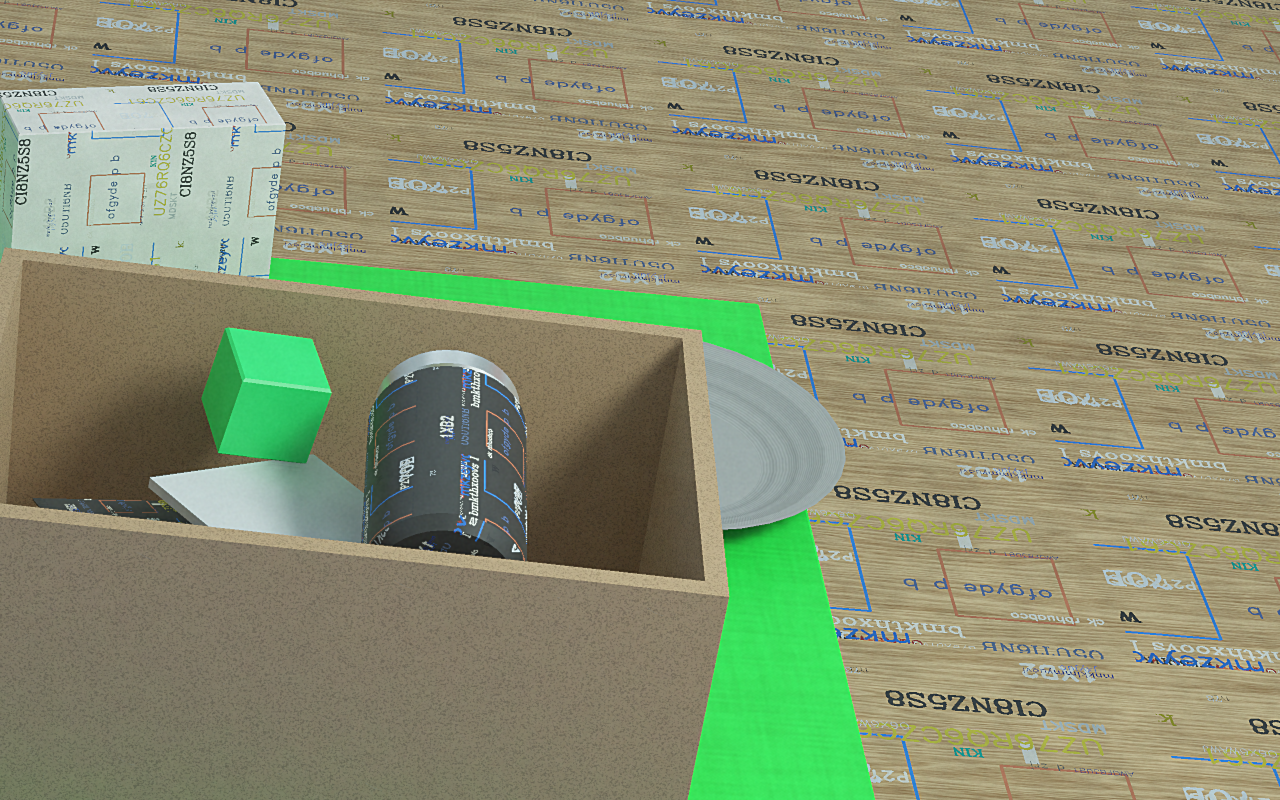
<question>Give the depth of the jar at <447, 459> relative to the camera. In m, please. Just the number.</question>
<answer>1.60</answer>
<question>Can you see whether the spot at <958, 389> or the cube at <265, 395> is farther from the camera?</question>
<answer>spot at <958, 389></answer>
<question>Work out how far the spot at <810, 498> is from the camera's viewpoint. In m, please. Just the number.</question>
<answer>2.03</answer>
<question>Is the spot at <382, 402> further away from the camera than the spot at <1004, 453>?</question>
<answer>no</answer>
